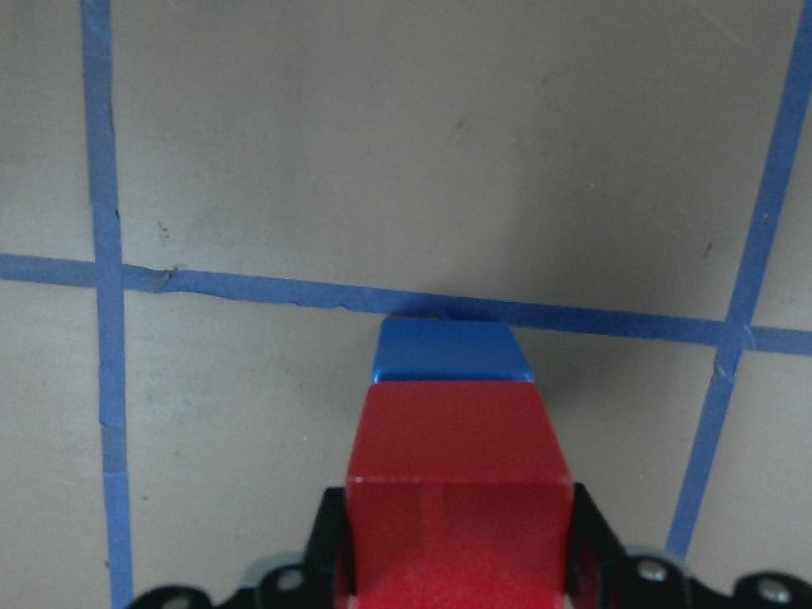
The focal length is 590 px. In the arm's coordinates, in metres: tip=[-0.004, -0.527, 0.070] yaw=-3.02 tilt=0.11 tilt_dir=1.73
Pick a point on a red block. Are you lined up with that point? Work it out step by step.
Red block: pixel (461, 482)
Where the gripper would land: (452, 518)
Gap right in the image ≈ 0.000 m
Gap up in the image ≈ 0.027 m
Image right, in the arm's axes = (cos(yaw), sin(yaw)) = (cos(-3.02), sin(-3.02)) = (-0.993, -0.121)
Image up, in the arm's axes = (-sin(yaw), cos(yaw)) = (0.121, -0.993)
Move = gap right * image right + gap up * image up = 0.000 * (-0.993, -0.121) + 0.027 * (0.121, -0.993) = (0.003, -0.027) m
Goal = tip + move = (-0.004, -0.527) + (0.003, -0.027) = (-0.001, -0.554) m
Distance to move = sqrt(0.003^2 + (-0.027)^2) = 0.027 m
Lined up (within 0.02 m)? 0.027 >= 0.02, so no
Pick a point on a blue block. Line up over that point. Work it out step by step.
Blue block: pixel (419, 349)
Where the gripper would land: (452, 518)
Gap right in the image ≈ -0.008 m
Gap up in the image ≈ 0.036 m
Image right, in the arm's axes = (cos(yaw), sin(yaw)) = (cos(-3.02), sin(-3.02)) = (-0.993, -0.121)
Image up, in the arm's axes = (-sin(yaw), cos(yaw)) = (0.121, -0.993)
Move = gap right * image right + gap up * image up = -0.008 * (-0.993, -0.121) + 0.036 * (0.121, -0.993) = (0.012, -0.035) m
Goal = tip + move = (-0.004, -0.527) + (0.012, -0.035) = (0.008, -0.562) m
Distance to move = sqrt(0.012^2 + (-0.035)^2) = 0.037 m
Lined up already (within 0.02 m)? 0.037 >= 0.02, so no
